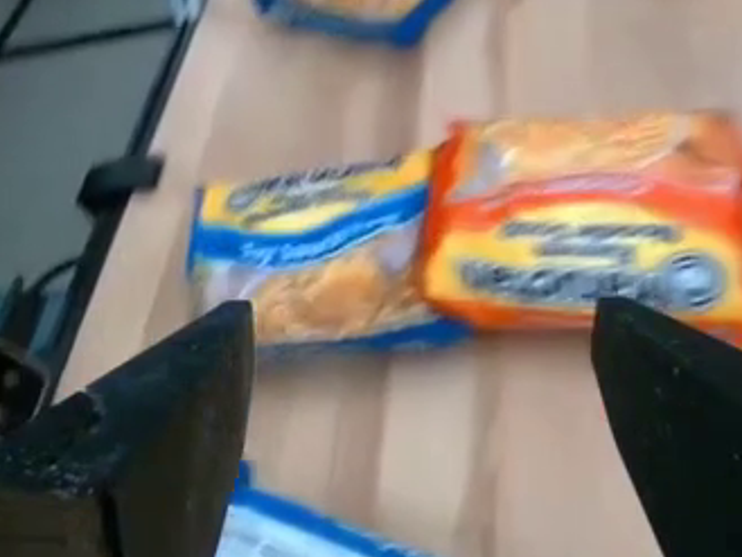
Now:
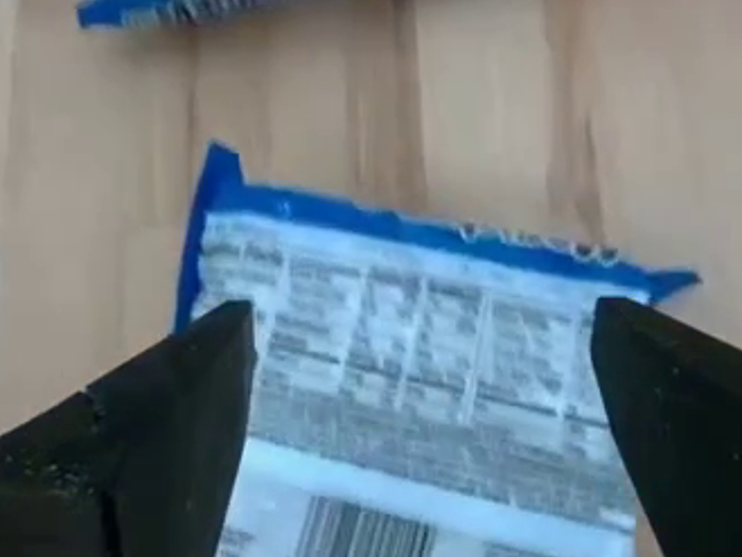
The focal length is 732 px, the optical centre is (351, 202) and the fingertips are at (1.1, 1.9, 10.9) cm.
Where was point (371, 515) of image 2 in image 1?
out of view
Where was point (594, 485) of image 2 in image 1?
out of view
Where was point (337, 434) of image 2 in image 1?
out of view
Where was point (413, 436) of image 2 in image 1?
out of view
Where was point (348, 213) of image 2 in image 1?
[307, 516]
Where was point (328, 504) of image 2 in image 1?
out of view
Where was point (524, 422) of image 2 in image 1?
out of view
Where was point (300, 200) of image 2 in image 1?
[280, 502]
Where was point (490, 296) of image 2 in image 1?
out of view
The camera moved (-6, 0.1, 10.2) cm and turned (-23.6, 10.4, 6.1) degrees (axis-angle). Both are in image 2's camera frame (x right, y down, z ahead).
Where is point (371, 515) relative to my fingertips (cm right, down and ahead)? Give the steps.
Same point in image 1: out of view, so can't triangulate
Depth ≈ 16.7 cm
Right of the camera = (x - centre x) * depth / focal length = (371 - 351) * 16.7 / 732 = 0.5 cm
Down from the camera = (y - centre y) * depth / focal length = (515 - 202) * 16.7 / 732 = 7.1 cm
From the fingertips = (right, down, depth) - fingertips = (0.5, 7.1, 16.7) - (1.1, 1.9, 10.9) = (-0.6, 5.2, 5.8) cm
Would closing now pinch that exact spot? no
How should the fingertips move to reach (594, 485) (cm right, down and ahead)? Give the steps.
Same point in image 1: out of view, so can't triangulate
Depth ≈ 16.0 cm
Right of the camera = (x - centre x) * depth / focal length = (594 - 351) * 16.0 / 732 = 5.3 cm
Down from the camera = (y - centre y) * depth / focal length = (485 - 202) * 16.0 / 732 = 6.2 cm
From the fingertips = (right, down, depth) - fingertips = (5.3, 6.2, 16.0) - (1.1, 1.9, 10.9) = (4.2, 4.3, 5.1) cm
Would closing now pinch that exact spot? no
